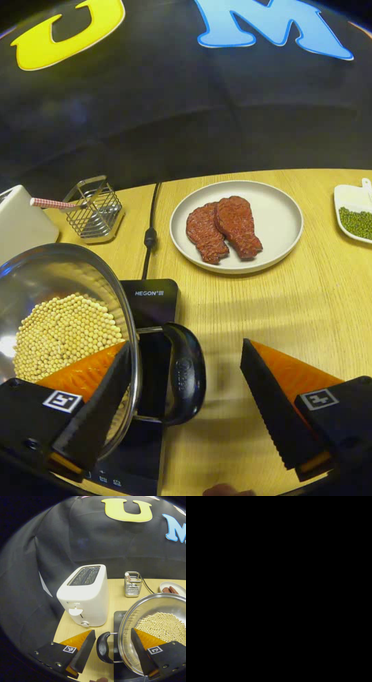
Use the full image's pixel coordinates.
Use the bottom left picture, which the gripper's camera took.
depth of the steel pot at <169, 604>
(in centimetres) around 17.7 centimetres
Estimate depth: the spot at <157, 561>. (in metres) around 0.434 metres
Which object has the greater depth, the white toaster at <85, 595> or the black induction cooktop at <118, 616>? the black induction cooktop
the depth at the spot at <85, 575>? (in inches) around 11.1 inches
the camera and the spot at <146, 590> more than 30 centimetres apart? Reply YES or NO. YES
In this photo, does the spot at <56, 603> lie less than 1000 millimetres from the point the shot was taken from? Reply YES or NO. YES
